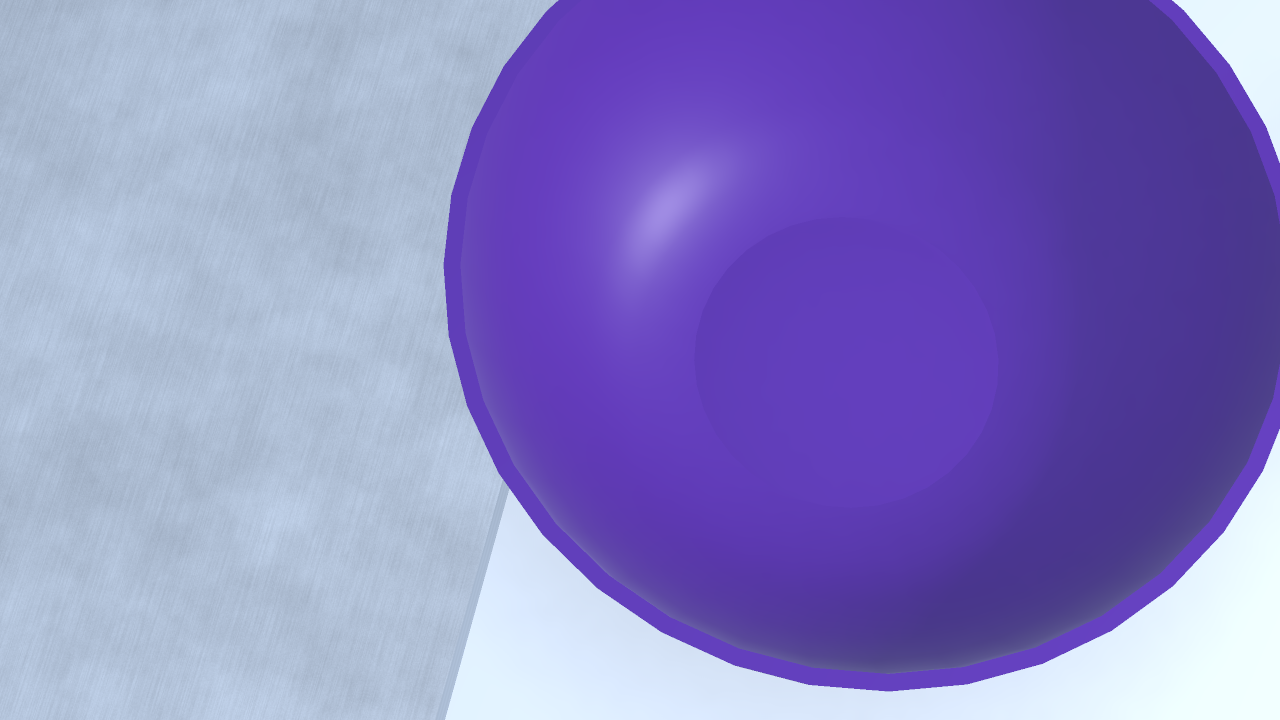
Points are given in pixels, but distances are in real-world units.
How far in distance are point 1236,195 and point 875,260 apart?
77 millimetres

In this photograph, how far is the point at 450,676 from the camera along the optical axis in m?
0.482

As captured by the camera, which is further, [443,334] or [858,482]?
[443,334]

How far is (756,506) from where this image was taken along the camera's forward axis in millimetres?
486

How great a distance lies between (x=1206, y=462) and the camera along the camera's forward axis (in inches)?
17.71

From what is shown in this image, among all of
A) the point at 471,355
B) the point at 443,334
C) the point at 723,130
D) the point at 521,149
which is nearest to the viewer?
the point at 471,355

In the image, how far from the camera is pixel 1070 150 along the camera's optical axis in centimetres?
49.0

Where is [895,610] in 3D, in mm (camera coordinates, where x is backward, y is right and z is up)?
(-466, 48, -47)

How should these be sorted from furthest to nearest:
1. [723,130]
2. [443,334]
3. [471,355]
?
[443,334]
[723,130]
[471,355]

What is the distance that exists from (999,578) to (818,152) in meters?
0.096

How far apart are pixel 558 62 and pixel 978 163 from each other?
0.303 ft

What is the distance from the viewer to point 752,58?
1.617 feet

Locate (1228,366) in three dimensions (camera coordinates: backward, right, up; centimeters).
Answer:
(-45.7, 10.8, -0.1)

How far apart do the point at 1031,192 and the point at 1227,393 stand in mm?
65

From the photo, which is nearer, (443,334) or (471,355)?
(471,355)

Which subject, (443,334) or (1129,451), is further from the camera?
(443,334)

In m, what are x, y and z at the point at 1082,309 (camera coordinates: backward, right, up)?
(-0.492, 0.087, 0.010)

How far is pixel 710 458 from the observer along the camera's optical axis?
19.24 inches

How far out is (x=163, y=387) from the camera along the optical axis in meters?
1.422

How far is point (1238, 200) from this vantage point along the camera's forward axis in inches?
18.04

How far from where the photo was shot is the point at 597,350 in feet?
1.595

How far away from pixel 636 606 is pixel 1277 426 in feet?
0.380
